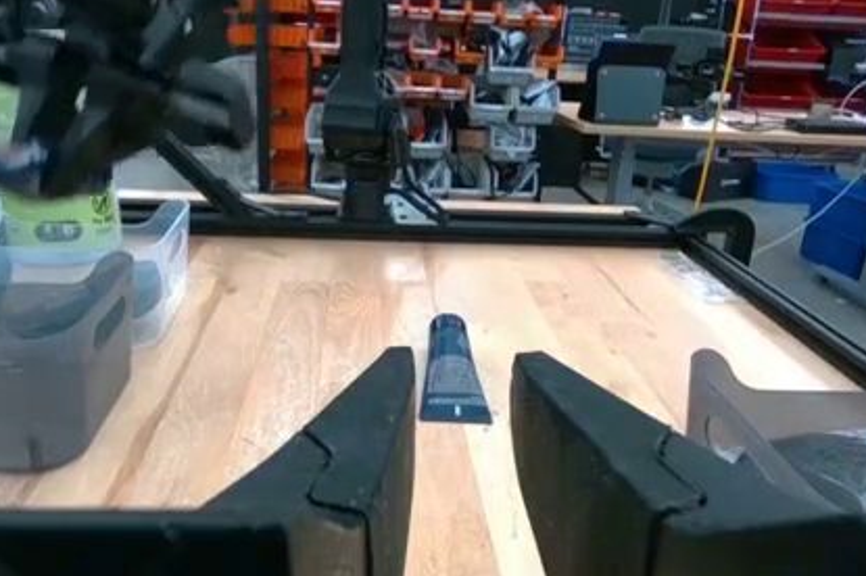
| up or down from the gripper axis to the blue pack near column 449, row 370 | down |
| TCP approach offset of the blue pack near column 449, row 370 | 299 mm |
